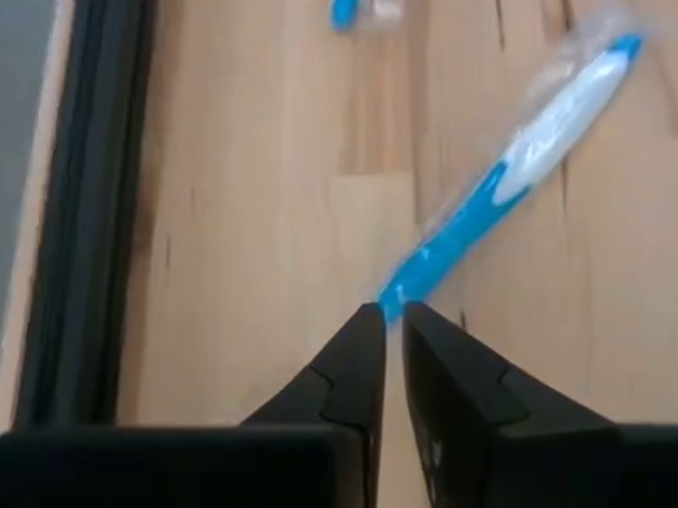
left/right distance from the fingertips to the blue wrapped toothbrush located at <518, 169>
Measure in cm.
3.8 cm right.
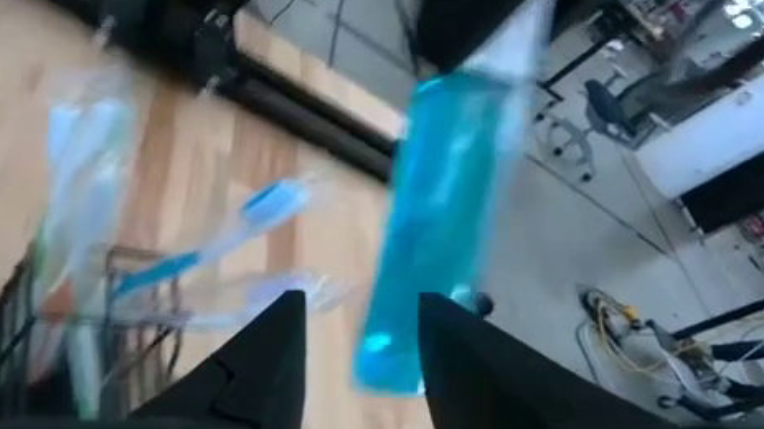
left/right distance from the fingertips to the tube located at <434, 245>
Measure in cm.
1.5 cm right.
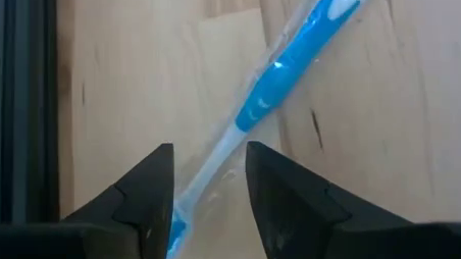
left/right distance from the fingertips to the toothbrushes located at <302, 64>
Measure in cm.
3.2 cm right.
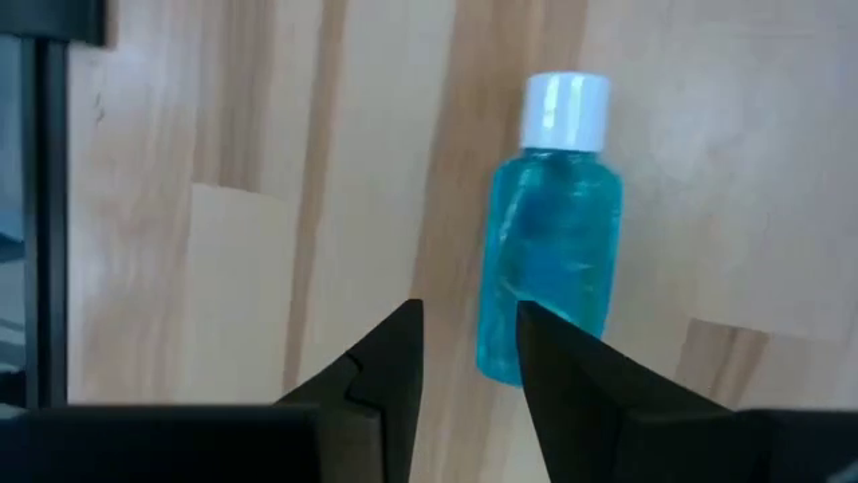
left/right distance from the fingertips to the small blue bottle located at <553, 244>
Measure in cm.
2.4 cm right.
